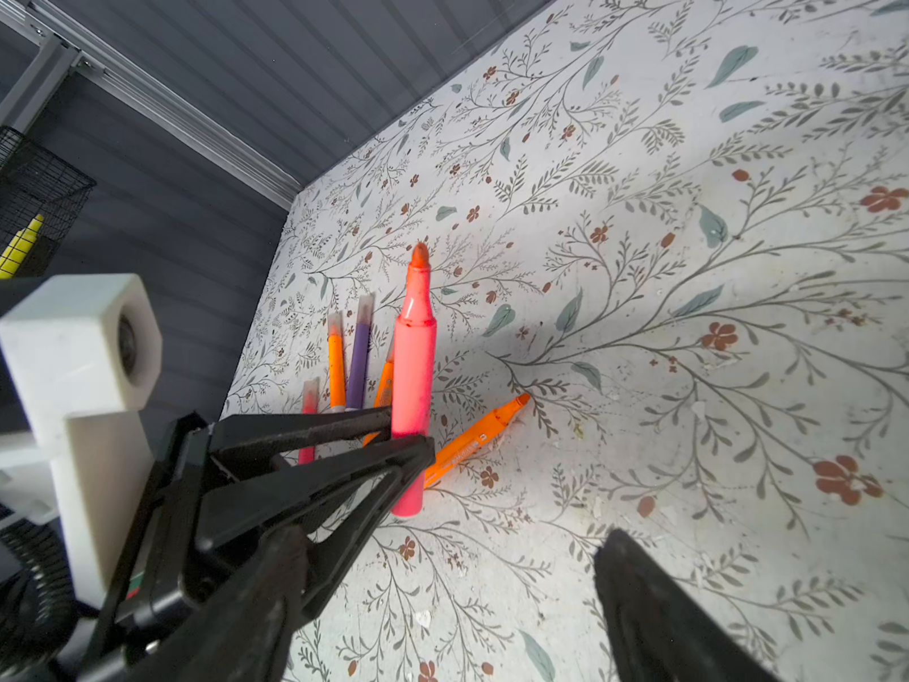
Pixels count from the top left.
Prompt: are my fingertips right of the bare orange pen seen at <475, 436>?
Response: no

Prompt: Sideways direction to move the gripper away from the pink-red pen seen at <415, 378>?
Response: right

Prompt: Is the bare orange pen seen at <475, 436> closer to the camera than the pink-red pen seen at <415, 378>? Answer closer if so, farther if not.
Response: farther

